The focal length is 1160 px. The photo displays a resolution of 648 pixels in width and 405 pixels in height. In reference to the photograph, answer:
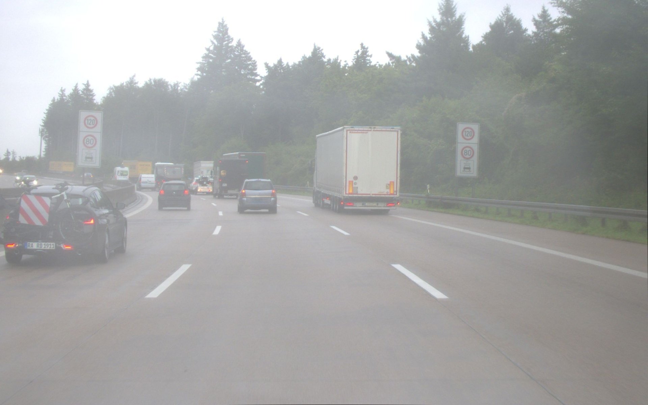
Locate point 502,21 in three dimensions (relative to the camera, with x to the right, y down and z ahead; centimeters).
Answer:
(959, -933, 6146)

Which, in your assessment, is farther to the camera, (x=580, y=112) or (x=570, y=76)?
(x=570, y=76)

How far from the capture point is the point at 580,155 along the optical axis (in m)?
52.6

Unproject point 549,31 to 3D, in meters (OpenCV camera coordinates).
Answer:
(11.97, -8.71, 60.80)

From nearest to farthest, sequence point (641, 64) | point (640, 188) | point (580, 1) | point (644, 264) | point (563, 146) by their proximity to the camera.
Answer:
point (644, 264), point (641, 64), point (580, 1), point (640, 188), point (563, 146)

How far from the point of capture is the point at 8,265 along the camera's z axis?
18.1 metres

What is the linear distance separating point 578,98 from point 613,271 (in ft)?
119

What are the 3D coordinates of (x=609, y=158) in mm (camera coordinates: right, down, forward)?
(12165, -1690, 48953)

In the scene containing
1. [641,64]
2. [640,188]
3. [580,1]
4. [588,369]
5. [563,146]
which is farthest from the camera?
[563,146]

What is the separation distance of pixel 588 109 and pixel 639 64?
10202mm

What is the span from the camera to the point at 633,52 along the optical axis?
136 ft

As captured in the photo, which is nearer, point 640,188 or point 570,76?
point 640,188

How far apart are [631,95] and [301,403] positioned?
3610cm

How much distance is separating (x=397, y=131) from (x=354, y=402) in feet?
142

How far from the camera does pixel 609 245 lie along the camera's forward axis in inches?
1105

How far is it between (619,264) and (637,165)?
24.1 meters

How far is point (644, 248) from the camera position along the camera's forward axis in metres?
26.3

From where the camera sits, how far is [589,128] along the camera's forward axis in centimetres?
5050

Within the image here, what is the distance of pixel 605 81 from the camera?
48369mm

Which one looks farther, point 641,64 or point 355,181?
point 355,181

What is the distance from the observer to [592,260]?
2263 cm

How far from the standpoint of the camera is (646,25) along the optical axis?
42768 millimetres

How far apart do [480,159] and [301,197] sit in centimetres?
1471
